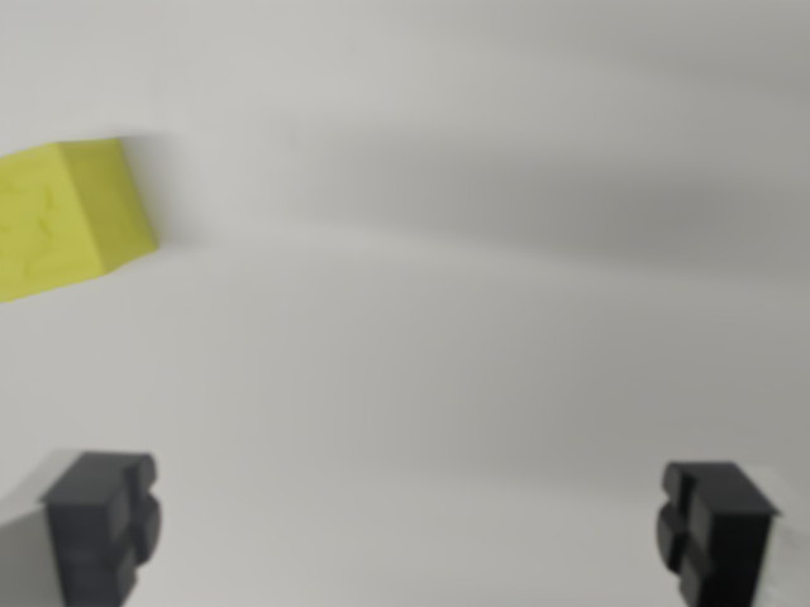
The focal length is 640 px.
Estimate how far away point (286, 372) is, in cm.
32.1
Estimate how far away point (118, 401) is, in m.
0.326
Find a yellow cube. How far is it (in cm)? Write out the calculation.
Position in the image: (74, 224)
Edge pixels: (44, 145), (80, 280)
Span in pixels = √((80 − 44)² + (280 − 145)²) = 140 px
True span ≈ 5.2 cm
Depth = focal length × true span ÷ span in pixels = 640 × 5.2 ÷ 140 = 23.8 cm
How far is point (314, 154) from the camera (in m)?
0.293
